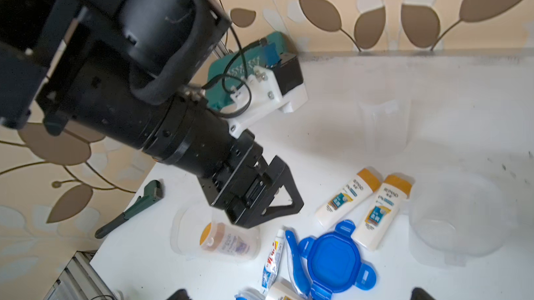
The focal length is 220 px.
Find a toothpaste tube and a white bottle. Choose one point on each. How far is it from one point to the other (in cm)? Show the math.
Toothpaste tube: pixel (271, 267), depth ≈ 39.4 cm
White bottle: pixel (394, 191), depth ≈ 37.3 cm
Difference across the image ≈ 24.5 cm
Depth difference = 39.4 − 37.3 = 2.1 cm
Straight-line distance = √(difference across the image² + depth difference²) = √(24.5² + 2.1²) = 24.6 cm
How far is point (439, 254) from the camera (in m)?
0.32
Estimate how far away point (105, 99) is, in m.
0.14
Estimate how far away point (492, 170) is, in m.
0.34
